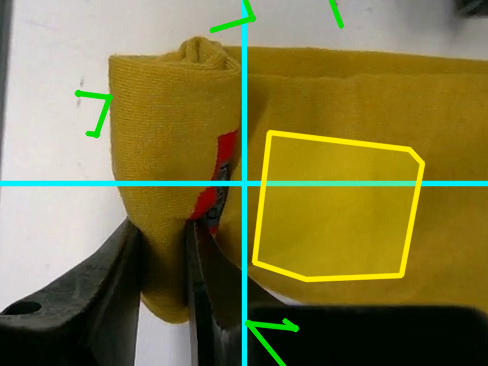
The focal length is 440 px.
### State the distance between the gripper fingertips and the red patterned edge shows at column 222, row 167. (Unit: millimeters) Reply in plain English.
Distance from the fingertips to the red patterned edge shows at column 222, row 167: 32 millimetres.

